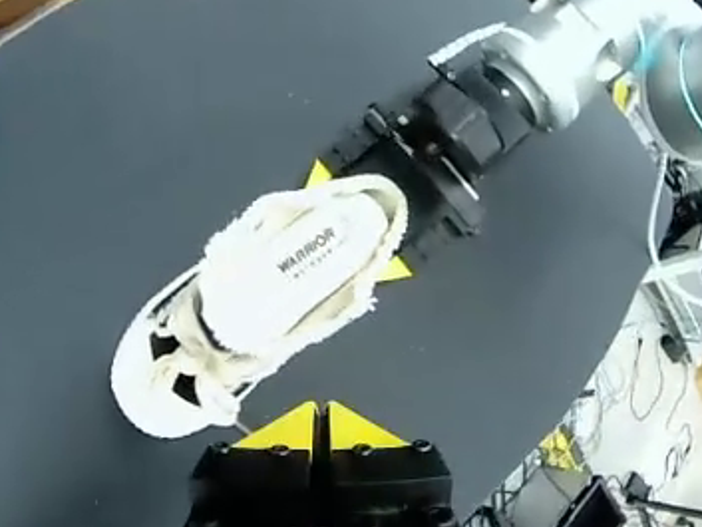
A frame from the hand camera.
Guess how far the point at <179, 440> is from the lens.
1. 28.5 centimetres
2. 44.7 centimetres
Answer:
1.
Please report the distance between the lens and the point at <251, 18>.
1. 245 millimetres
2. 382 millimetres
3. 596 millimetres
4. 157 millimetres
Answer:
2.
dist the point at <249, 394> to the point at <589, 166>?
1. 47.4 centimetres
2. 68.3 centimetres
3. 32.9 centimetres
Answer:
1.
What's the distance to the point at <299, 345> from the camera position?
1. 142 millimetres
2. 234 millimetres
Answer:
2.
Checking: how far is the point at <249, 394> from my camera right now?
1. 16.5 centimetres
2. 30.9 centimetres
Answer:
2.
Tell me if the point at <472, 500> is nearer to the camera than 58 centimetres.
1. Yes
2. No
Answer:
1.
